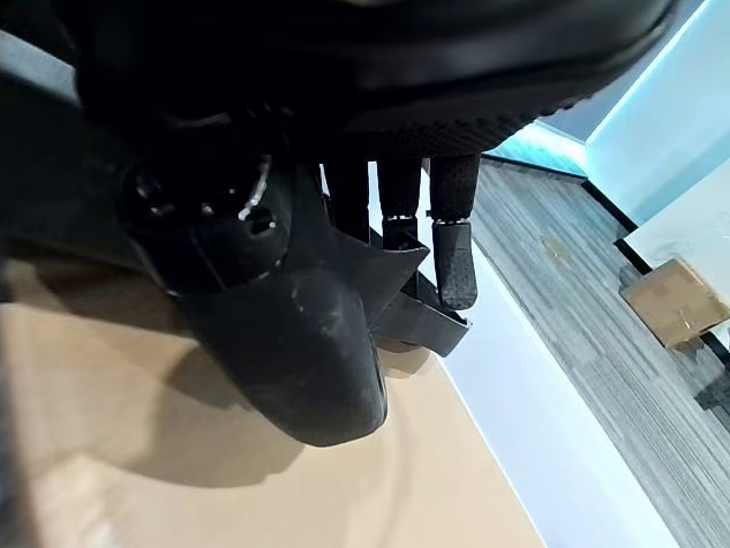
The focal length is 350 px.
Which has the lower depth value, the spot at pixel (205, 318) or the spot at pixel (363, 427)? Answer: spot at pixel (205, 318)
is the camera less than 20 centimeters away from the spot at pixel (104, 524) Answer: Yes.
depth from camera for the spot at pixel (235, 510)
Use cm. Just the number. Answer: 11.5
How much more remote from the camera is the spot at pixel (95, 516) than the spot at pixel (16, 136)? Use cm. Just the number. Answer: 2.5
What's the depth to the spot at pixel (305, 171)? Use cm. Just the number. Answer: 6.6
